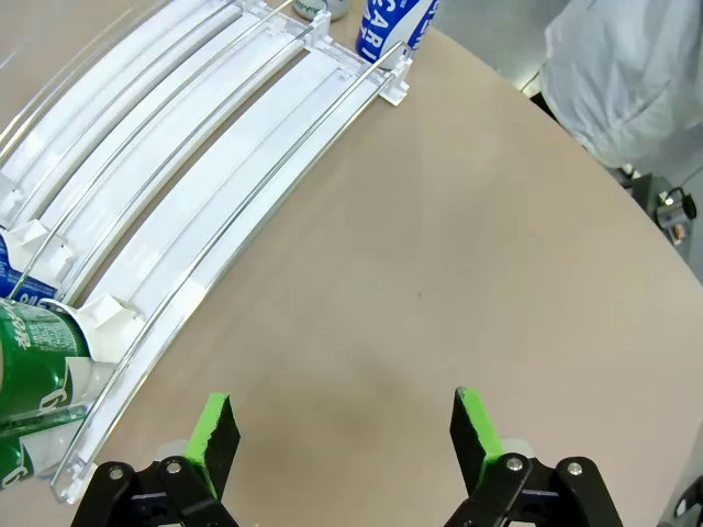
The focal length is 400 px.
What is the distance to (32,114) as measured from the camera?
0.25 m

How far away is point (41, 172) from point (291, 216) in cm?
20.4

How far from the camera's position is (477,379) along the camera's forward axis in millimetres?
265

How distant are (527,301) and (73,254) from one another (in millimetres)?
331

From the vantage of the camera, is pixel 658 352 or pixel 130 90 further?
pixel 658 352

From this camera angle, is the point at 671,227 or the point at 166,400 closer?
the point at 166,400

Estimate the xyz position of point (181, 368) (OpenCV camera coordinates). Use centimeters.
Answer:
(-10.8, 5.9, 23.4)

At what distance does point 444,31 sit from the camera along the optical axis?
1468 mm

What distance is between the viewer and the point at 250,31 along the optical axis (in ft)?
0.92

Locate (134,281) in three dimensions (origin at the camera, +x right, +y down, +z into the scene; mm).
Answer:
(-141, 5, 234)

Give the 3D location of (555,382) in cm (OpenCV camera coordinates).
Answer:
(15.7, 8.4, 27.5)

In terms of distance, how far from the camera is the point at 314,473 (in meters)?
0.23

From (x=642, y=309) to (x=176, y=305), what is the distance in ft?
1.27

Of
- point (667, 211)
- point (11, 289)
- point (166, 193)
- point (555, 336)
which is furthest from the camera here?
point (667, 211)

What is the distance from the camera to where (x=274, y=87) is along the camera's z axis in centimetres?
27.7

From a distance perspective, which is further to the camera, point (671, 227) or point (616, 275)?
point (671, 227)

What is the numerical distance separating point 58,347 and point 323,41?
0.29 m

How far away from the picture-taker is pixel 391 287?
0.27m

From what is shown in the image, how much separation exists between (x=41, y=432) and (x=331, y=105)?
0.28 m

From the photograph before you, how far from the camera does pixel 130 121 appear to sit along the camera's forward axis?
9.98 inches

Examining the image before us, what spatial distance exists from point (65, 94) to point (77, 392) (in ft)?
0.82

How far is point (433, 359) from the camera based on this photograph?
262 millimetres

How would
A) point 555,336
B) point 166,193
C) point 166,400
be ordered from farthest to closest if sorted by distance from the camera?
point 555,336
point 166,193
point 166,400
